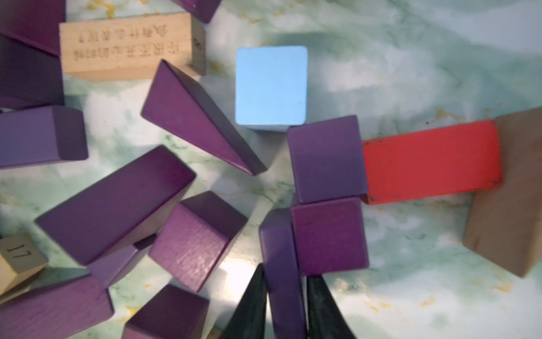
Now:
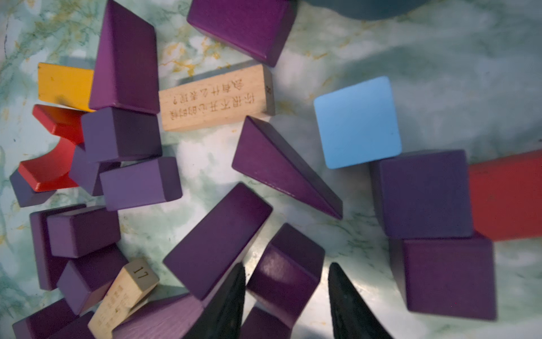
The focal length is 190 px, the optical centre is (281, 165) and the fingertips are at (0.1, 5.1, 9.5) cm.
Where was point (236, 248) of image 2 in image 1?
[143, 211]
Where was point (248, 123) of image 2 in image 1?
[163, 68]
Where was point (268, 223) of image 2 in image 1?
[190, 190]
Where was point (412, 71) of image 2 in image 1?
[336, 50]
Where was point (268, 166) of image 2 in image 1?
[182, 116]
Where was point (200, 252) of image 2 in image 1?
[93, 213]
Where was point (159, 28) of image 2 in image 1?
out of view
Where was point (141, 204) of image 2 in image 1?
[24, 162]
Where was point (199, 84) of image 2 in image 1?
[114, 23]
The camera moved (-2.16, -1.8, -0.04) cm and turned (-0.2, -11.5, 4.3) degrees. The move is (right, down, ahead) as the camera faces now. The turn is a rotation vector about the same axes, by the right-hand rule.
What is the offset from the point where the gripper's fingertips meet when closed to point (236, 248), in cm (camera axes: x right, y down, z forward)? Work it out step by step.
Same point in image 1: (143, 211)
Lens distortion: small
Corrected for the turn = (143, 211) rotated by (0.2, 11.5, -4.3) degrees = (198, 213)
Shift in x = 198 − 236 = -38 px
Pixels from centre = 198 − 281 = -83 px
Depth = (focal length × move right − pixels from centre × move ahead) / shift = (190 × (-2.16) − (-83) × (-0.04)) / (-38) = (-410.4 − 3.32) / (-38) = -413.72 / (-38) = 10.9 cm
Right of the camera ≈ -2.6 cm
Down from the camera ≈ 4.4 cm
Offset = (right, down, depth) − fingertips = (-2.6, 4.4, 10.9) − (0.1, 5.1, 9.5) = (-2.7, -0.7, 1.4) cm
Would closing now pinch that exact spot? maybe
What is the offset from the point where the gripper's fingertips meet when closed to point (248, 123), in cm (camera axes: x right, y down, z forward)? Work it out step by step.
Same point in image 1: (163, 68)
Lens distortion: small
Corrected for the turn = (163, 68) rotated by (0.2, 11.5, -4.3) degrees = (204, 84)
Shift in x = 204 − 248 = -44 px
Pixels from centre = 204 − 281 = -77 px
Depth = (focal length × move right − pixels from centre × move ahead) / shift = (190 × (-2.16) − (-77) × (-0.04)) / (-44) = (-410.4 − 3.08) / (-44) = -413.48 / (-44) = 9.4 cm
Right of the camera ≈ -1.6 cm
Down from the camera ≈ -1.9 cm
Offset = (right, down, depth) − fingertips = (-1.6, -1.9, 9.4) − (0.1, 5.1, 9.5) = (-1.7, -7.0, -0.1) cm
Would closing now pinch that exact spot? no
